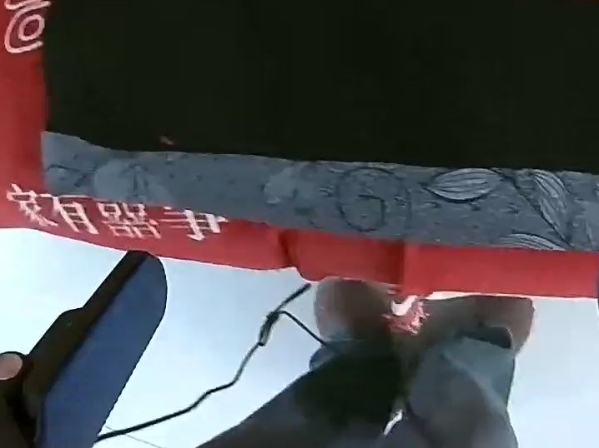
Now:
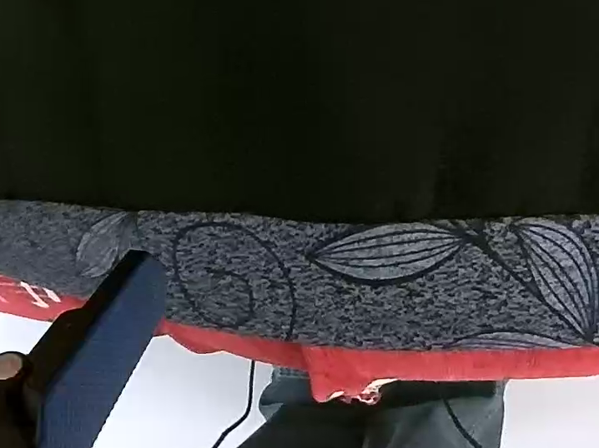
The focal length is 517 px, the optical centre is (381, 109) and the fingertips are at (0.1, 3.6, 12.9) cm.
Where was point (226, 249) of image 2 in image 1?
[373, 182]
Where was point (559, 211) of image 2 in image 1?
[553, 167]
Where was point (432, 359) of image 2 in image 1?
[479, 253]
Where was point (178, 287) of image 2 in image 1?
[336, 208]
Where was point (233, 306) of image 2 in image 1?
[371, 217]
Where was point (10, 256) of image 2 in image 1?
[203, 191]
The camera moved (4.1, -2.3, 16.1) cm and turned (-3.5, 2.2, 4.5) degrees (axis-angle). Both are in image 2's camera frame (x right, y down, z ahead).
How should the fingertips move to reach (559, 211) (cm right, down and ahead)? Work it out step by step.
Same point in image 1: (553, 167)
Lens distortion: small
With the camera's turn undone = (553, 167) rotated by (3.5, -2.2, -4.5) degrees = (533, 122)
Parallax in y = 122 - 211 = -89 px
Pixels from centre = 122 - 109 = 13 px
Depth = (focal length · move down - pixels from centre · move ahead) / parallax = (517 · (-2.3) - 13 · 16.1) / (-89) = (-1189.1 - 209.3) / (-89) = -1398.4 / (-89) = 15.7 cm
Right of the camera ≈ 5.7 cm
Down from the camera ≈ 3.3 cm
Offset = (right, down, depth) - fingertips = (5.7, 3.3, 15.7) - (0.1, 3.6, 12.9) = (5.6, -0.3, 2.8) cm
If I closed now, would that point be between the fingertips? no
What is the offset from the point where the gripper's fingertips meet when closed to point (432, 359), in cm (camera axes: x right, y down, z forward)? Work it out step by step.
Same point in image 1: (479, 253)
Lens distortion: too large to triangulate
Depth by eye ≈ 19.3 cm
Right of the camera ≈ 2.1 cm
Down from the camera ≈ 10.2 cm
Offset = (right, down, depth) - fingertips = (2.1, 10.2, 19.3) - (0.1, 3.6, 12.9) = (2.0, 6.6, 6.4) cm
If I closed now, would that point be between the fingertips? no
